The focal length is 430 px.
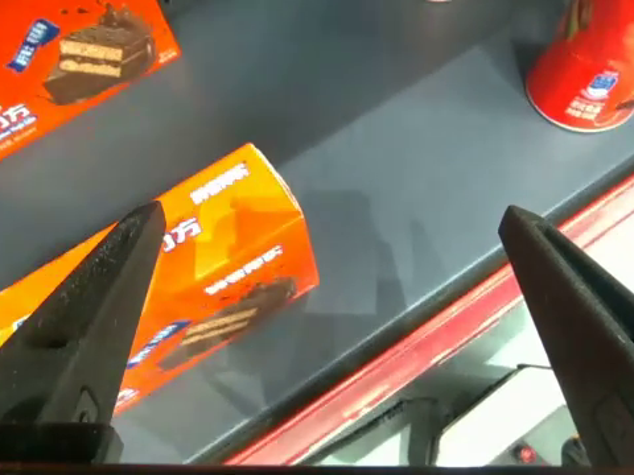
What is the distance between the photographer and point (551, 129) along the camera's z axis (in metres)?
0.286

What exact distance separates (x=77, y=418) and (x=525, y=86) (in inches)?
12.41

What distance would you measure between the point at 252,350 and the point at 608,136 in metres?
0.258

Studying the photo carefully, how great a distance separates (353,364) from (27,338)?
0.620 ft

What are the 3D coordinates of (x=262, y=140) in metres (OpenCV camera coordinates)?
(-0.038, -0.065, 0.292)

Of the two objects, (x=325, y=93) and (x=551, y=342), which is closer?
(x=551, y=342)

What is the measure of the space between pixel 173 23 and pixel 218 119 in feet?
0.334

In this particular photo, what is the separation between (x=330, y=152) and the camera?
0.285 metres

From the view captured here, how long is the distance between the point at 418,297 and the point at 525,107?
0.491 feet

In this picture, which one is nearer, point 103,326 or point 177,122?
point 103,326

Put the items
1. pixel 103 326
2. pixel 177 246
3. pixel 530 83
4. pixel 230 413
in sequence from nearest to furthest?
pixel 103 326, pixel 177 246, pixel 230 413, pixel 530 83

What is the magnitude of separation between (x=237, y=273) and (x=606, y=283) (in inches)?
4.73

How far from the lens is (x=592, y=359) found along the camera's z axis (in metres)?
0.087

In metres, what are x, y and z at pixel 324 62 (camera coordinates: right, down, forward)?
(0.004, -0.125, 0.312)

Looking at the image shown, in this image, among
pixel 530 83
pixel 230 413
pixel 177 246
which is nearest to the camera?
pixel 177 246

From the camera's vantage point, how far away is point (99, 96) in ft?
1.013

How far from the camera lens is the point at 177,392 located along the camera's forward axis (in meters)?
0.234

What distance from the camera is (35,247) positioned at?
274 millimetres

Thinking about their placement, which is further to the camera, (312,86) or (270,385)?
(312,86)

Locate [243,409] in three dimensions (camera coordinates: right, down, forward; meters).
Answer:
(-0.040, 0.093, 0.231)

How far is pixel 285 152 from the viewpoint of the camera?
0.287 metres

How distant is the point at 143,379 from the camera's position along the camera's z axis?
0.210m

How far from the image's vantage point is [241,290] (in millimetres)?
188
